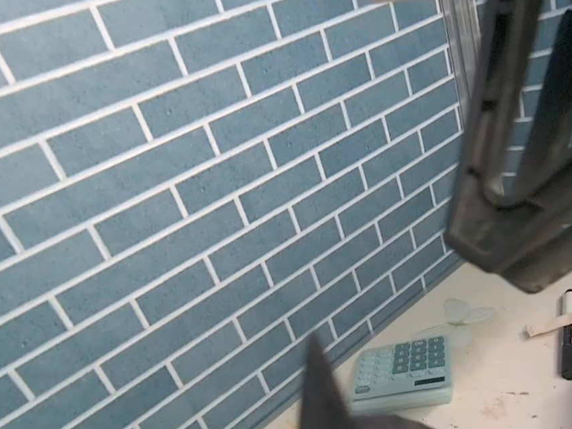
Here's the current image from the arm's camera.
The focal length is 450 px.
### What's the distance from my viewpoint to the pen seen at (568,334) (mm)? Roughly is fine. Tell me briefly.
Roughly 470 mm.

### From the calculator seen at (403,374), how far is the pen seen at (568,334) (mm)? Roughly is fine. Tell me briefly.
~192 mm

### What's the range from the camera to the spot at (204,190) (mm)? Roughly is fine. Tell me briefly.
The camera is 544 mm from the spot at (204,190).

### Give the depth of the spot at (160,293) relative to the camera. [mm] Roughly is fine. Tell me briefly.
Roughly 521 mm.

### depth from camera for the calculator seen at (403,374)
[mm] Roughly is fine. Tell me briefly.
The calculator seen at (403,374) sits about 507 mm away.

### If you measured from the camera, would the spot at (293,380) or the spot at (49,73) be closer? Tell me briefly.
That would be the spot at (49,73).

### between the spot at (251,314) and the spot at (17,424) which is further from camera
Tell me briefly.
The spot at (251,314), I'd say.

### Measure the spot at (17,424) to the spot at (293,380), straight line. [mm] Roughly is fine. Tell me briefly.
roughly 326 mm

